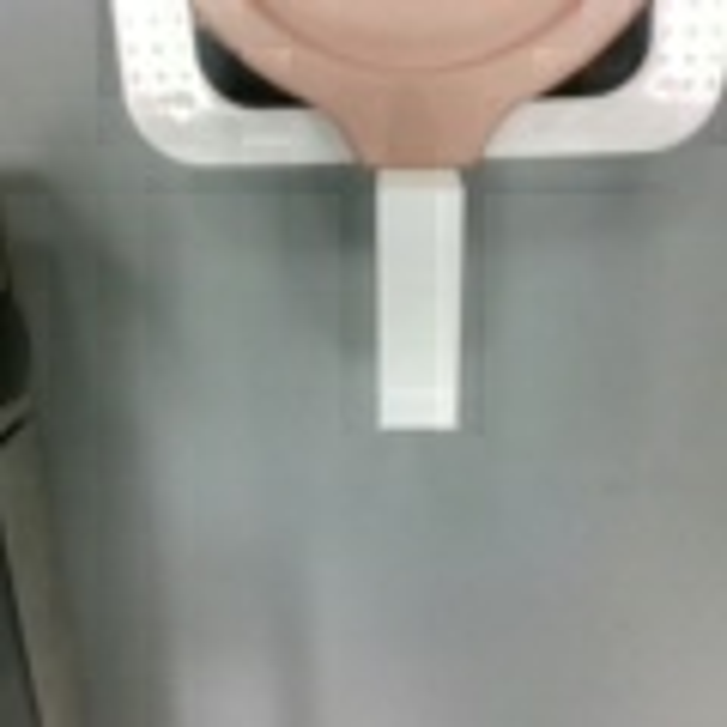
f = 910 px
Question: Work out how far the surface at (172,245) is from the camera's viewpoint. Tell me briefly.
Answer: 28.6 cm, roughly.

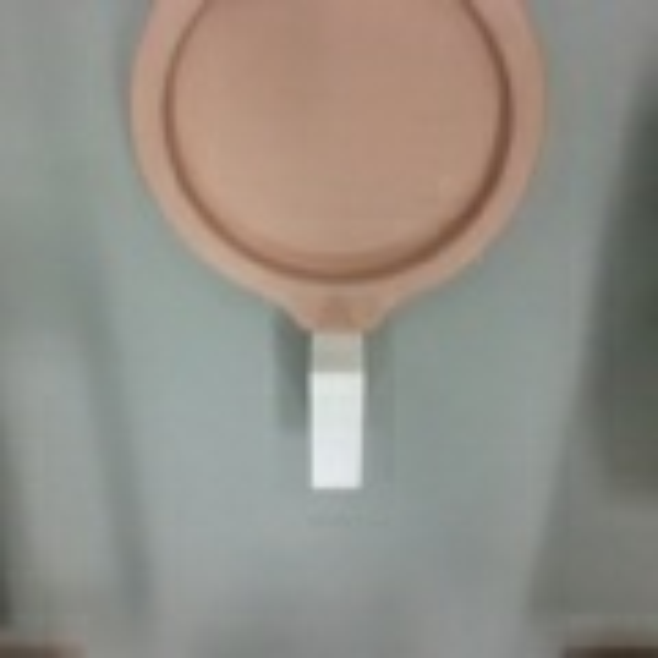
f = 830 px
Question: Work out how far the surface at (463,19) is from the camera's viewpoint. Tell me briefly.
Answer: 25.5 cm, roughly.

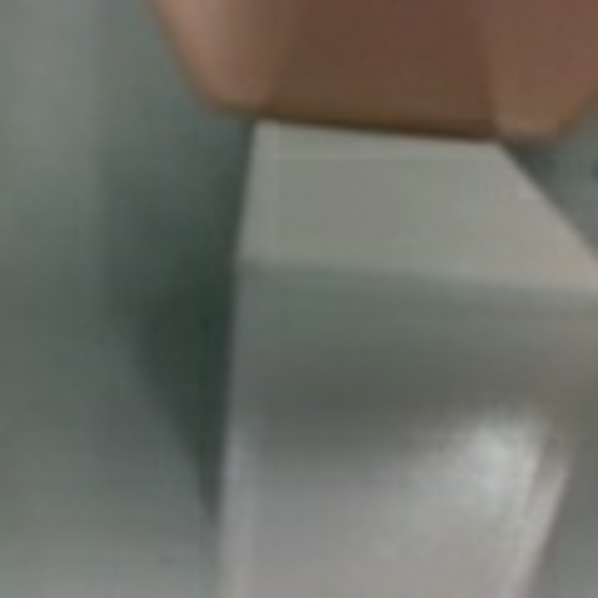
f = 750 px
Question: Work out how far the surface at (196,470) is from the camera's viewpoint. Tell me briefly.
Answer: 9.4 cm, roughly.

